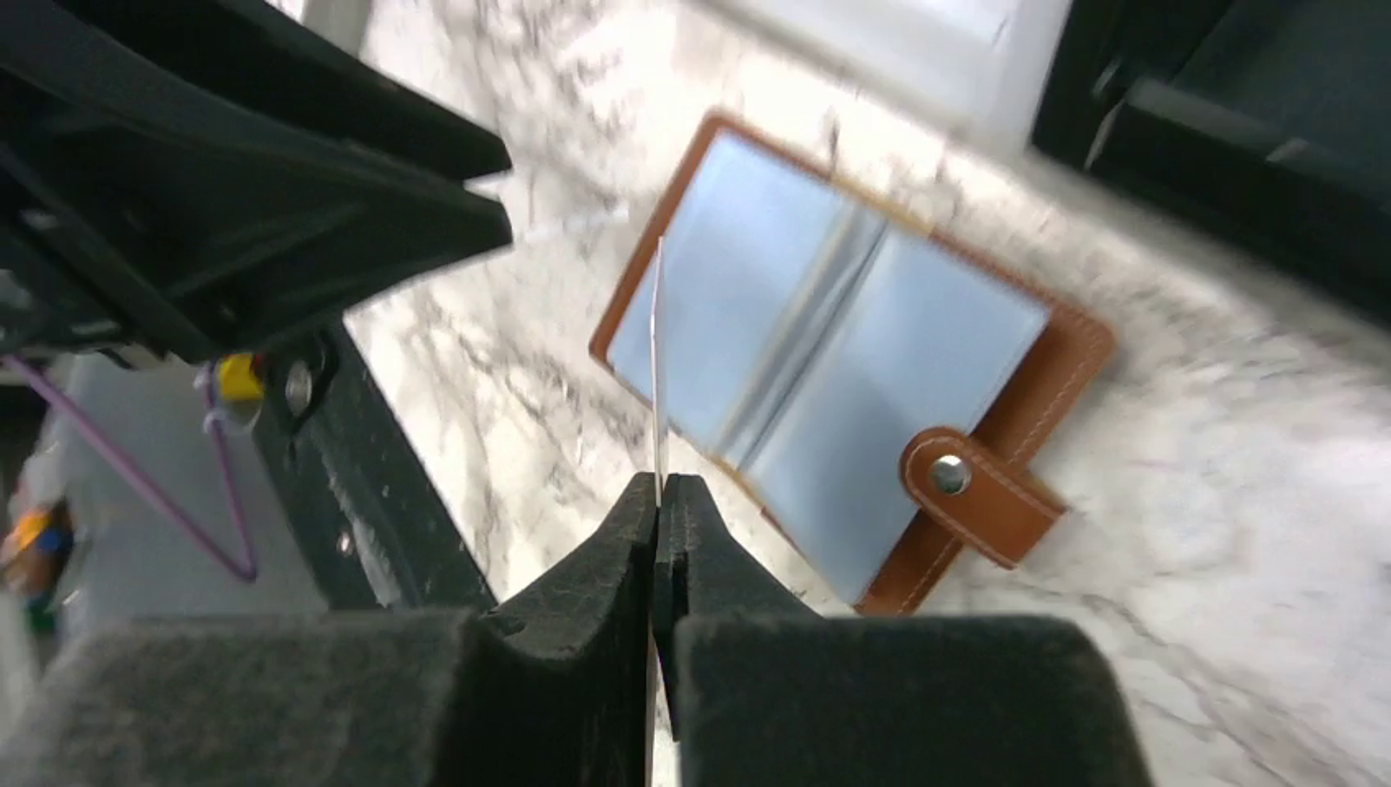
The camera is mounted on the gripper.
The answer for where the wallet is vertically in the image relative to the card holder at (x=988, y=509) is up.
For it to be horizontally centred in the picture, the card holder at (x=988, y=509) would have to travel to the left.
